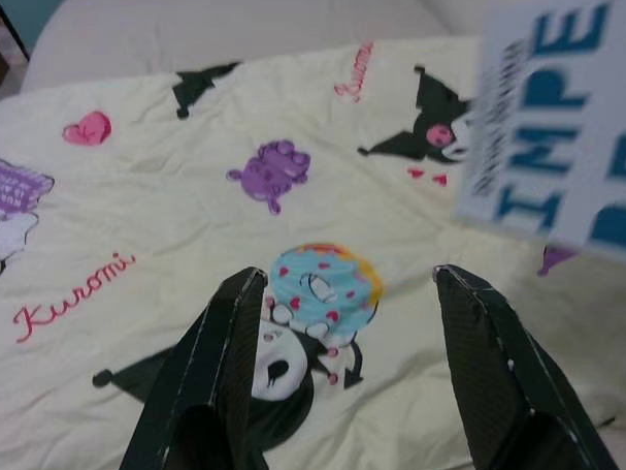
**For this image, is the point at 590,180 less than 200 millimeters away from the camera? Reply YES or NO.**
NO.

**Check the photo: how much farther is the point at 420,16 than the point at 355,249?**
432 millimeters.

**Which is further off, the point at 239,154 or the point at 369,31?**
The point at 369,31.

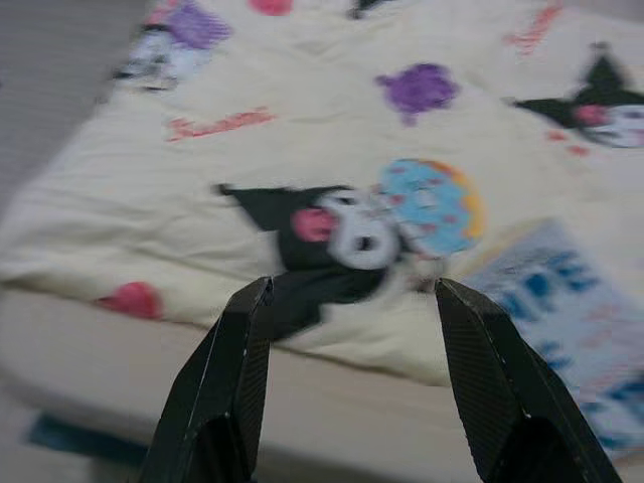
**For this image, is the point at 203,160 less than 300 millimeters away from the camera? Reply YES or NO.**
NO.

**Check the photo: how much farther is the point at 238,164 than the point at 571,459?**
413 millimeters.

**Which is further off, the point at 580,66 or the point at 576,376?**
The point at 580,66.

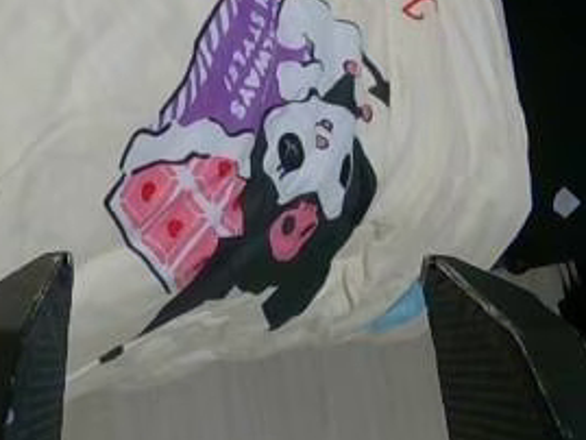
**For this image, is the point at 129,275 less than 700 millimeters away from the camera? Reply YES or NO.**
YES.

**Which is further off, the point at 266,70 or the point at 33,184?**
The point at 266,70.

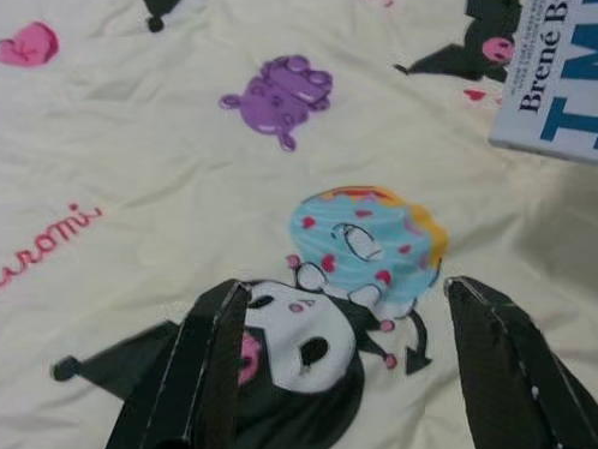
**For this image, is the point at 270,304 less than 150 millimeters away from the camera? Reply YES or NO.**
NO.

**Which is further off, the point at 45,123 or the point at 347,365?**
The point at 45,123.

